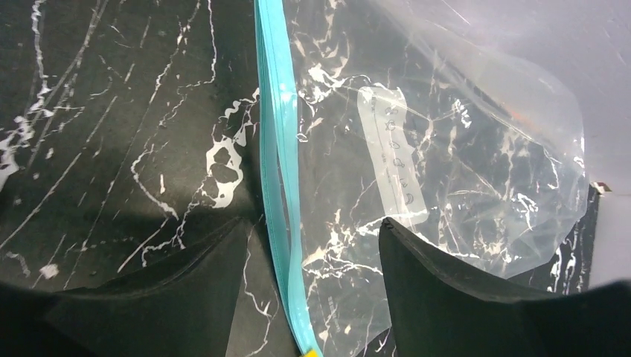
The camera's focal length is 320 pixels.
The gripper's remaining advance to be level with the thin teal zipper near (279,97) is 5.8 cm.
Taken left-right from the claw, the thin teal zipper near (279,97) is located 1.6 cm left.
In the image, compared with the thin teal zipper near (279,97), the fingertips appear lower.
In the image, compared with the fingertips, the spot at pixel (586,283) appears lower.
